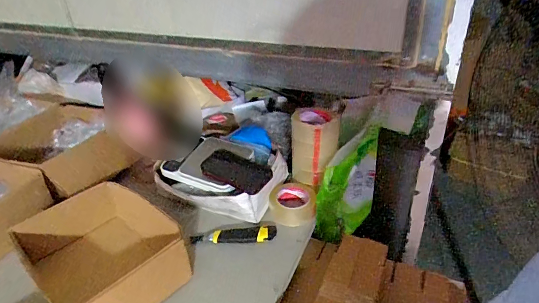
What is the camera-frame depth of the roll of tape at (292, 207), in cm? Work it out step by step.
Edges: (269, 204), (315, 204)
Physical span parallel to the image plane ≈ 10.9 cm
Span in the image = 315 - 269 = 46 px
Focal length ≈ 360 px
Depth = focal length × physical span / span in the image = 360 × 10.9 / 46 = 85.3 cm
